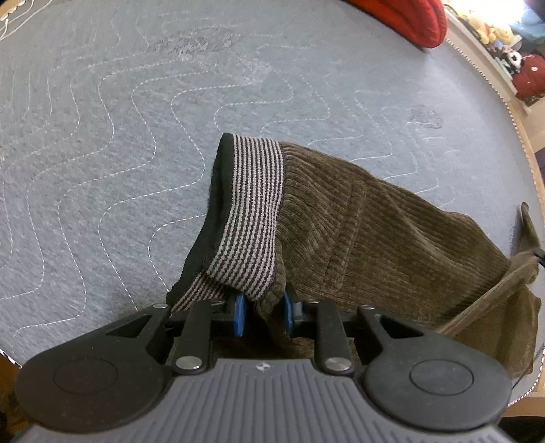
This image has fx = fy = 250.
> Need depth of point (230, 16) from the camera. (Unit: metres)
0.322
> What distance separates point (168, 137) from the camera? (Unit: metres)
0.235
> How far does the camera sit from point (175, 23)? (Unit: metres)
0.286
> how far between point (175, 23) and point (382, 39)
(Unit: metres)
0.495
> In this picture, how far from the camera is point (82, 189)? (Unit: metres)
0.195
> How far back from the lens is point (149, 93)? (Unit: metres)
0.241
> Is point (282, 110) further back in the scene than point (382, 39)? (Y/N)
N
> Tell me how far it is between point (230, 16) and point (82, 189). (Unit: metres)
0.369
